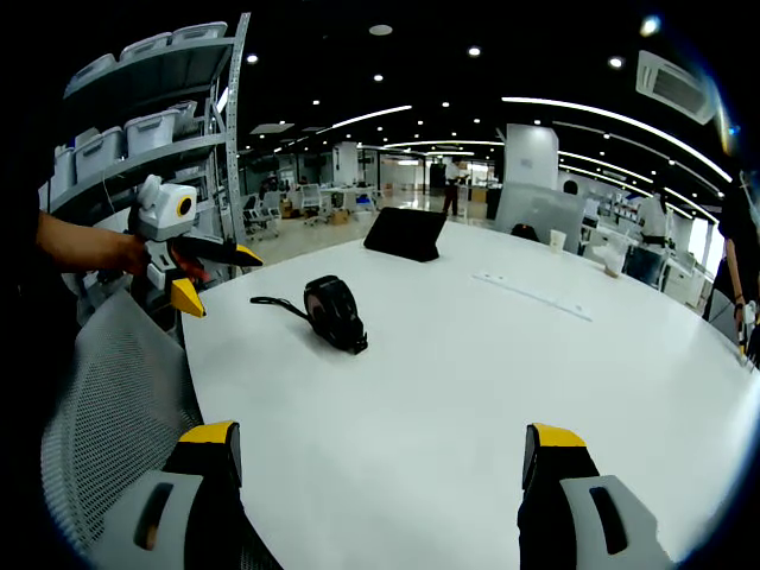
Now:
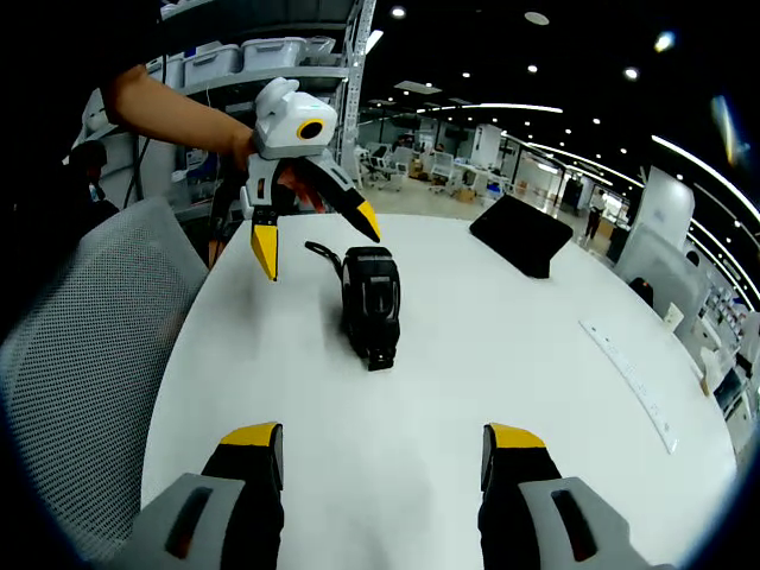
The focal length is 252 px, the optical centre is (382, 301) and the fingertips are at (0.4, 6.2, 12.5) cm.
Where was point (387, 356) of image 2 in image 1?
[361, 340]
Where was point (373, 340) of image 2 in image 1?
[348, 335]
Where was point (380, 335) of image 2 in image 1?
[351, 329]
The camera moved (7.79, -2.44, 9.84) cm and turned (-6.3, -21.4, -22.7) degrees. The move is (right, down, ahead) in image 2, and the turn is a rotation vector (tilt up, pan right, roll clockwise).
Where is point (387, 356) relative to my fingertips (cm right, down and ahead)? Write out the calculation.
Same point in image 1: (361, 340)
Lens distortion: small
With the camera's turn undone = (361, 340) rotated by (6.3, 21.4, 22.7) degrees = (446, 321)
Disparity in x = 446 - 387 = 59 px
Pixels from centre = 446 - 382 = 64 px
Depth = (focal length * move right - pixels from centre * move ahead) / disparity = (252 * 7.79 - 64 * 9.84) / 59 = (1963.08 - 629.76) / 59 = 1333.32 / 59 = 22.6 cm
Right of the camera = (x - centre x) * depth / focal length = (387 - 382) * 22.6 / 252 = 0.4 cm
Down from the camera = (y - centre y) * depth / focal length = (356 - 301) * 22.6 / 252 = 4.9 cm
From the fingertips = (right, down, depth) - fingertips = (0.4, 4.9, 22.6) - (0.4, 6.2, 12.5) = (0.0, -1.3, 10.1) cm
Between the fingers? no
